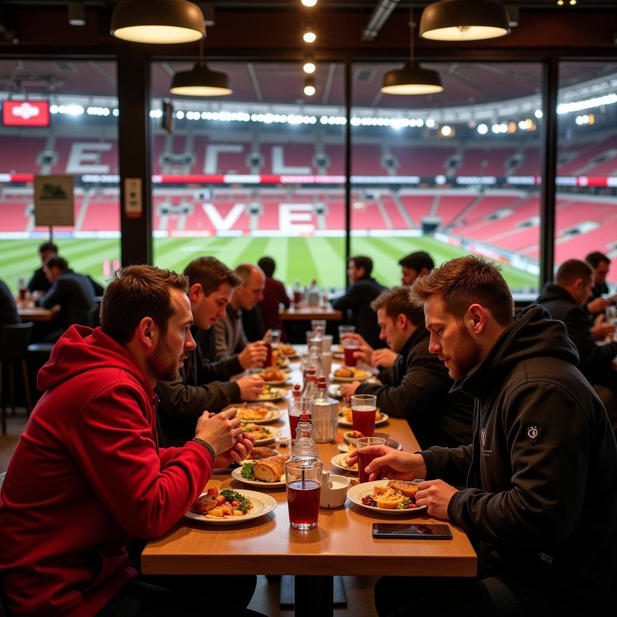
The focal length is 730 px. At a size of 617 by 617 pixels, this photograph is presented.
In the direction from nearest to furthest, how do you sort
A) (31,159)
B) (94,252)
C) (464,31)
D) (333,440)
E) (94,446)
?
1. (94,446)
2. (333,440)
3. (464,31)
4. (31,159)
5. (94,252)

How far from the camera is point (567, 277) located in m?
4.96

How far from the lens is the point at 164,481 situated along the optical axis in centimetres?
182

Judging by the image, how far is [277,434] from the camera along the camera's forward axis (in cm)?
281

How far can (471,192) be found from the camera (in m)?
17.0

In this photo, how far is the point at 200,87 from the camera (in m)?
5.87

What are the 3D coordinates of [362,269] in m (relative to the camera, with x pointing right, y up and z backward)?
(0.53, 0.38, -7.27)

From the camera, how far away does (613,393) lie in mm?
4664

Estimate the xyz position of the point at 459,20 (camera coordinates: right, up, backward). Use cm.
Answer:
(74, 140, -359)

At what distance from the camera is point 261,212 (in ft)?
54.0

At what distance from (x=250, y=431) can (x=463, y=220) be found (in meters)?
13.9

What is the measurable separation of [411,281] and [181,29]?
9.65 ft

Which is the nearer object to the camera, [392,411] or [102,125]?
[392,411]

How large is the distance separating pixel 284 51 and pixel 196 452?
625 cm

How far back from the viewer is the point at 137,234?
765cm

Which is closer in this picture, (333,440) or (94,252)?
(333,440)

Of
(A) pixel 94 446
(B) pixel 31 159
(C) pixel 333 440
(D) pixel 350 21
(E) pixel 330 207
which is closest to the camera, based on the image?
(A) pixel 94 446

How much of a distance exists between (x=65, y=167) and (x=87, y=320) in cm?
930

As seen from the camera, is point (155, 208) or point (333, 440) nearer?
point (333, 440)

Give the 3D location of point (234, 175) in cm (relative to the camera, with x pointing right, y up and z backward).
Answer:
(-116, 209, -1149)

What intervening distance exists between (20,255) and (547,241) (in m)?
12.2

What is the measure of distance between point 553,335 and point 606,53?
6.70m

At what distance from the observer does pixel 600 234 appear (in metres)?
14.8
